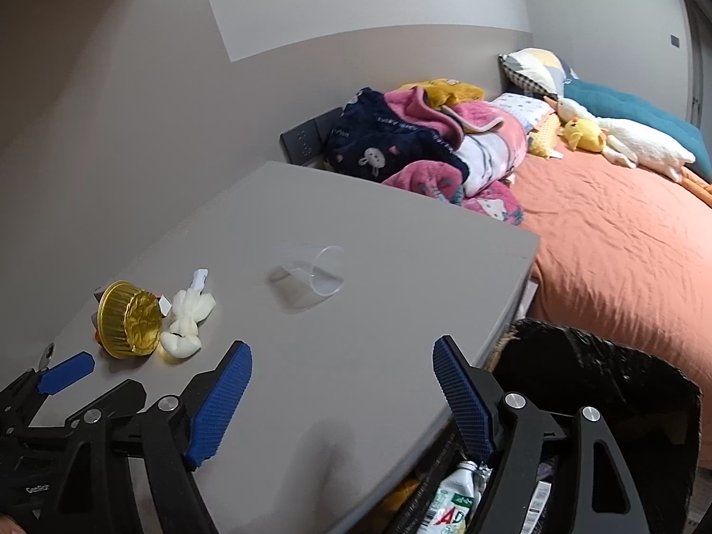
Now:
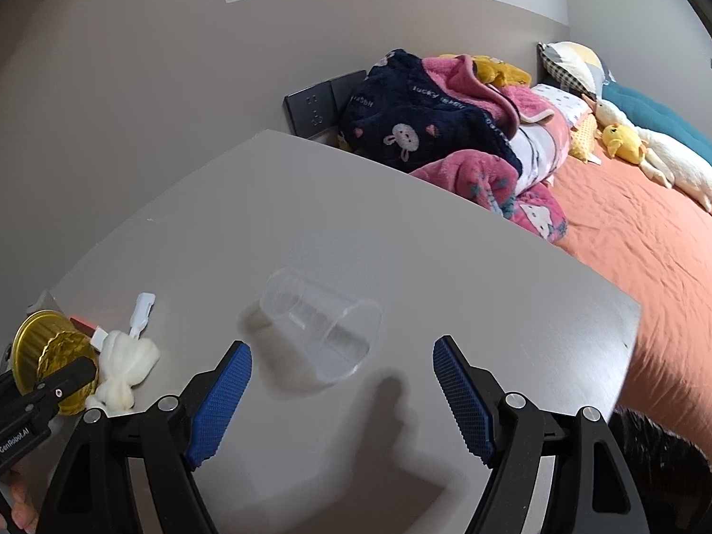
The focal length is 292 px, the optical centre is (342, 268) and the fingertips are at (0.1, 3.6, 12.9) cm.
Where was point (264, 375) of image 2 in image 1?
[280, 303]
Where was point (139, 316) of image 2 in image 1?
[197, 283]
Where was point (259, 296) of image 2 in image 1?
[276, 263]
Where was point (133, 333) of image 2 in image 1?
[196, 290]
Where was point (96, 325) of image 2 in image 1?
[160, 296]
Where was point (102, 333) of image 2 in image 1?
[165, 299]
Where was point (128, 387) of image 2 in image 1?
[194, 322]
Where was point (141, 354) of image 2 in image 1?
[203, 301]
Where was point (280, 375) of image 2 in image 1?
[293, 301]
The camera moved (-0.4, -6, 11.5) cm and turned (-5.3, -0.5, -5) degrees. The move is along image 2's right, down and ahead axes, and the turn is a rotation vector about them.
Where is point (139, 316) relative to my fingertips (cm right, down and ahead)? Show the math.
In image 1: (197, 283)
Lens distortion: too large to triangulate
Estimated depth ≈ 17.7 cm
Right of the camera ≈ -15.2 cm
Down from the camera ≈ 3.6 cm
From the fingertips = (right, down, depth) - fingertips = (-15.2, 3.6, 17.7) - (0.1, 3.6, 12.9) = (-15.3, 0.0, 4.8) cm
Would closing now pinch that exact spot? no
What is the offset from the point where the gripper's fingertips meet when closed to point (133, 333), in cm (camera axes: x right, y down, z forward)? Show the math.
In image 1: (196, 290)
Lens distortion: too large to triangulate
Estimated depth ≈ 16.8 cm
Right of the camera ≈ -15.1 cm
Down from the camera ≈ 4.7 cm
From the fingertips = (right, down, depth) - fingertips = (-15.1, 4.7, 16.8) - (0.1, 3.6, 12.9) = (-15.2, 1.1, 3.9) cm
Would closing now pinch that exact spot? no
